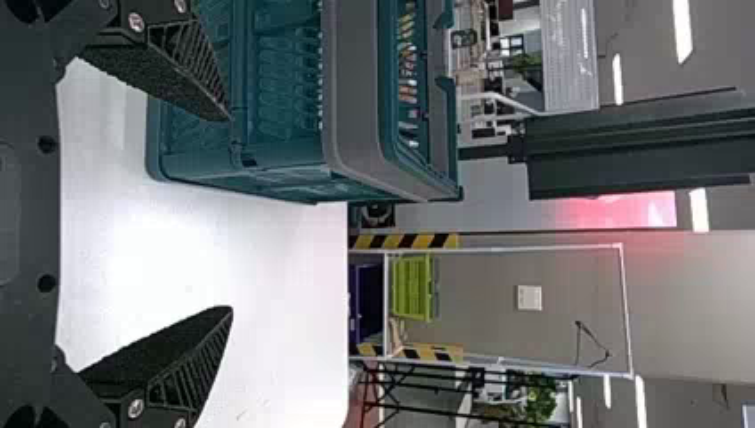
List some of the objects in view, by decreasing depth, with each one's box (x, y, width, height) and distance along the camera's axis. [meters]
yellow-green plastic crate: [392, 255, 42, 68], 1.999 m
white pegboard: [541, 0, 59, 114], 1.529 m
teal plastic basket: [148, 0, 313, 203], 0.337 m

